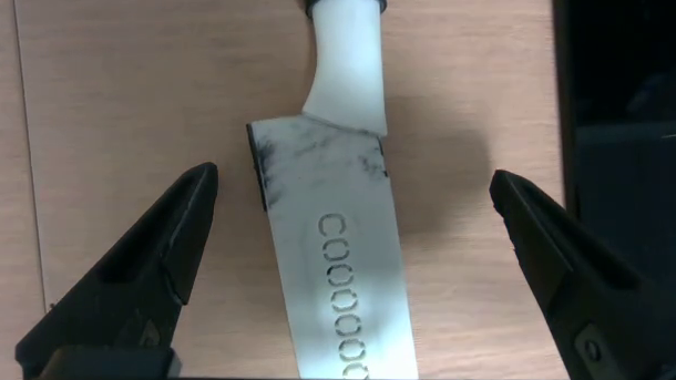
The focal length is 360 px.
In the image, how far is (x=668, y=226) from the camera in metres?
0.15

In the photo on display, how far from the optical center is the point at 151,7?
0.453ft

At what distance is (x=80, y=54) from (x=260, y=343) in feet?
0.42

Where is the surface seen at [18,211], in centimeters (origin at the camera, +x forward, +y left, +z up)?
(12.8, 11.6, -0.8)

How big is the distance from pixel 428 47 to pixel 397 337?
0.11 m

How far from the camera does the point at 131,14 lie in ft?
0.45

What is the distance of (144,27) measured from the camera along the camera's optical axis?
0.450 feet

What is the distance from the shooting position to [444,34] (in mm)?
148

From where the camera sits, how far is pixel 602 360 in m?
0.08

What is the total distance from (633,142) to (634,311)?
0.355 feet

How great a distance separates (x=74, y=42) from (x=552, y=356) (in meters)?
0.23

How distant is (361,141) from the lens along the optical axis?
129 mm

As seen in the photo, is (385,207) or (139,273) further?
(385,207)

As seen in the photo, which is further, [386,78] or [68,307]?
[386,78]

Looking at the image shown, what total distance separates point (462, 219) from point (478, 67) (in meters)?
0.06

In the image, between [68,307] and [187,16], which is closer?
[68,307]

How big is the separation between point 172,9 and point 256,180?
75 millimetres

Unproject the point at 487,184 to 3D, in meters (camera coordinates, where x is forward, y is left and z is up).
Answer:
(0.148, -0.061, 0.002)

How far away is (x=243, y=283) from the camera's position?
5.34 inches

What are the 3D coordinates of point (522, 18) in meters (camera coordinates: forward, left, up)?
(0.150, -0.077, 0.072)

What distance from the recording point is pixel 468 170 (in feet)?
0.48
